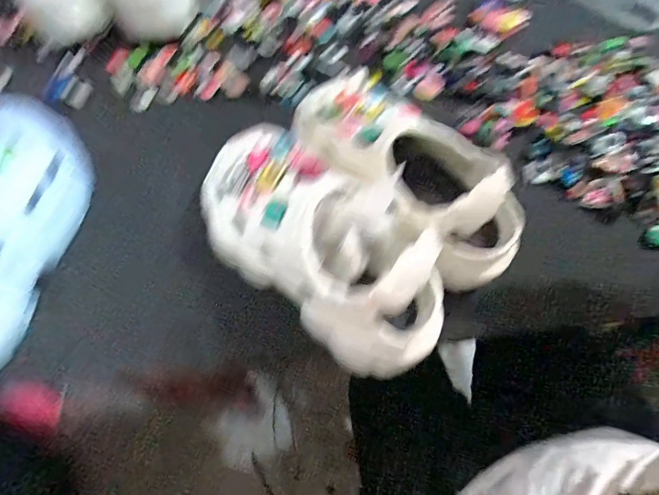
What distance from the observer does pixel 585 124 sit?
48.9 cm

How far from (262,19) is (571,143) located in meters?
0.440

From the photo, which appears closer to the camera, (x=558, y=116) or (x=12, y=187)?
(x=12, y=187)

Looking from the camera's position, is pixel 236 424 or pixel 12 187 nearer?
pixel 12 187

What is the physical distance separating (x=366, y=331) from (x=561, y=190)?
1.005 ft

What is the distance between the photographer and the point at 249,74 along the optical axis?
0.511m

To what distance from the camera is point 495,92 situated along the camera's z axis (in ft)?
1.688

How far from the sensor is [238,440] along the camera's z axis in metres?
0.999

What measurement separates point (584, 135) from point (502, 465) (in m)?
0.393

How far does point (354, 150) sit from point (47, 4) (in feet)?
1.649

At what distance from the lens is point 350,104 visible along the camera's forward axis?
1.240 feet

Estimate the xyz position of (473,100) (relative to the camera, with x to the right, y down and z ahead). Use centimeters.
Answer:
(18.7, -19.0, 50.8)

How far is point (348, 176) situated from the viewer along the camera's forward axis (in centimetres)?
33.4

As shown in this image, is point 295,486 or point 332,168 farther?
point 295,486

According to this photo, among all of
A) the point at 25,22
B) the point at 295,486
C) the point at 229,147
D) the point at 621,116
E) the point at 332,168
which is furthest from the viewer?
the point at 295,486

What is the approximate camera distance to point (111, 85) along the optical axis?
512 millimetres

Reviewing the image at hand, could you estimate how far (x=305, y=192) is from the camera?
328 mm

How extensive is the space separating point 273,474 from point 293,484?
0.072 m

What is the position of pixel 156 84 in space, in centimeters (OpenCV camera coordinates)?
(-22.5, -21.2, 51.0)

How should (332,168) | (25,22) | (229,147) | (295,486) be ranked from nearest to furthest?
(332,168)
(229,147)
(25,22)
(295,486)

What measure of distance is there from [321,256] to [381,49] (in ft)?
1.399

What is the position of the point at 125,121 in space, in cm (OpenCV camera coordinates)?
(-28.1, -17.3, 53.9)

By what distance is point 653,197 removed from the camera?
0.431 m
